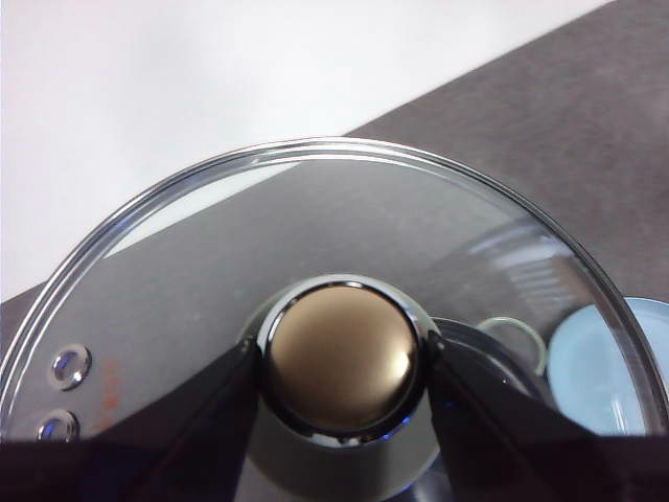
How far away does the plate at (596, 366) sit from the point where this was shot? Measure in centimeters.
54.1 cm

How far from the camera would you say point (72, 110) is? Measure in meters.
0.590 m

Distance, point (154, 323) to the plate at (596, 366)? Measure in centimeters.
52.6 cm

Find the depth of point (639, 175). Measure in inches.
27.4 in

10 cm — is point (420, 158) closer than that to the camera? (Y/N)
N

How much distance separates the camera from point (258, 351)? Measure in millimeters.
121 mm

